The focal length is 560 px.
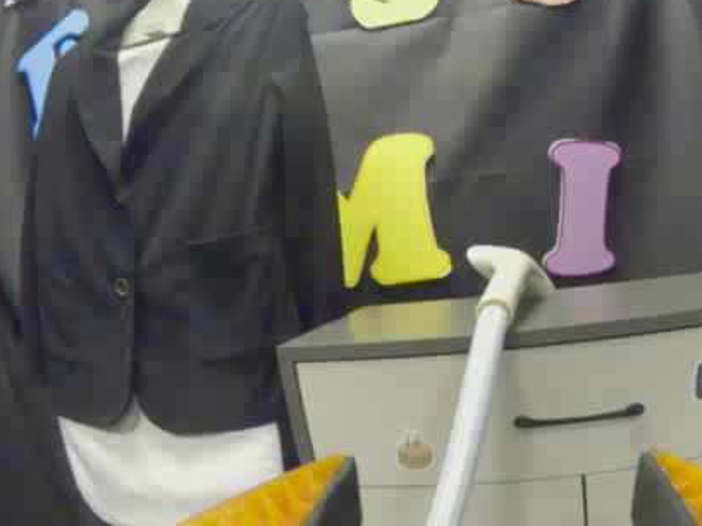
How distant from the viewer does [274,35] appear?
2.227 feet

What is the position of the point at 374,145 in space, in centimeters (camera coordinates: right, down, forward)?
(4.1, -27.5, 112.0)

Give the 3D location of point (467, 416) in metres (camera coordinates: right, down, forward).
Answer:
(0.076, 0.124, 0.369)

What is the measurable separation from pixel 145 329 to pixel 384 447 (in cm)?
31.8

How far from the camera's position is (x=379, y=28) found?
1.135 m

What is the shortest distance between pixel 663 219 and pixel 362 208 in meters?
0.624

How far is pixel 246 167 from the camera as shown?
636mm

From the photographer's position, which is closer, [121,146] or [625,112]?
[121,146]

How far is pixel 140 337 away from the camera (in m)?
0.619

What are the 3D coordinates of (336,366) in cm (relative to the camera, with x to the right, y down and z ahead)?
(-1.7, 11.0, 51.0)

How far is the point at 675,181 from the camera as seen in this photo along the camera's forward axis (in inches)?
38.93

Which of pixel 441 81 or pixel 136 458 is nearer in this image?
pixel 136 458

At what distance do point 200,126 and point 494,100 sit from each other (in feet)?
2.165

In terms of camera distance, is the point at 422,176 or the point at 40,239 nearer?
the point at 40,239

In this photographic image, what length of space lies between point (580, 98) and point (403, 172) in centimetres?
41.3

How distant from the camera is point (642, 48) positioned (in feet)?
3.317

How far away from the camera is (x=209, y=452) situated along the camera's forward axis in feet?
1.922

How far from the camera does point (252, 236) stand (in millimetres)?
615

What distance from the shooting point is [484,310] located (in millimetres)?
442

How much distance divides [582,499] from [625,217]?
0.788m

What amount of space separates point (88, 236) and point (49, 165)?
15.5cm
